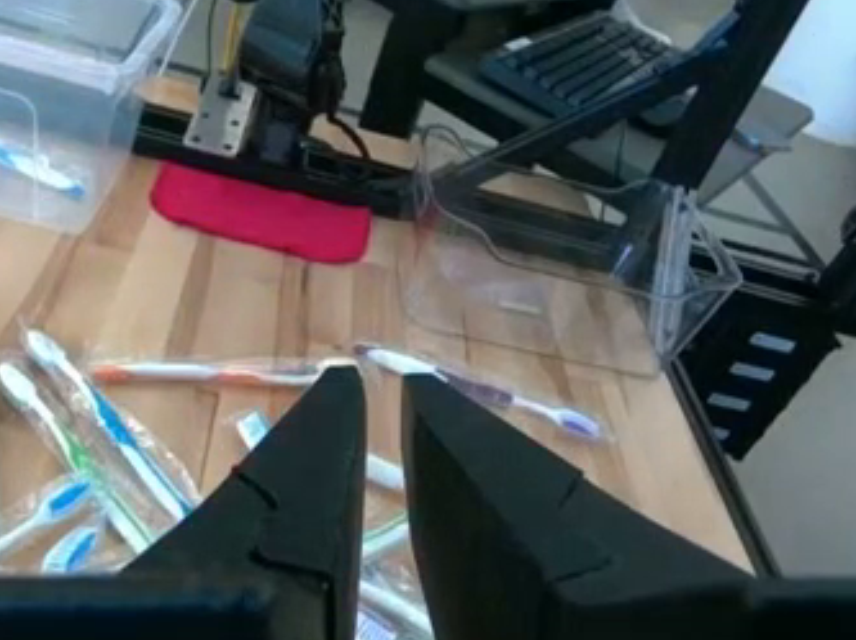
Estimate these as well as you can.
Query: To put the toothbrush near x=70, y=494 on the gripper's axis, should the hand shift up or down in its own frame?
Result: Down.
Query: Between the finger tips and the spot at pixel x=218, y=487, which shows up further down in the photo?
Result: The spot at pixel x=218, y=487.
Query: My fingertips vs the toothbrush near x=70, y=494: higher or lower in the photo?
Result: Higher.
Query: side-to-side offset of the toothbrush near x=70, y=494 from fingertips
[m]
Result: 0.136m to the left.
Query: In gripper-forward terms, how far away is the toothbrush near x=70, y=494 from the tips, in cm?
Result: 27.1cm.
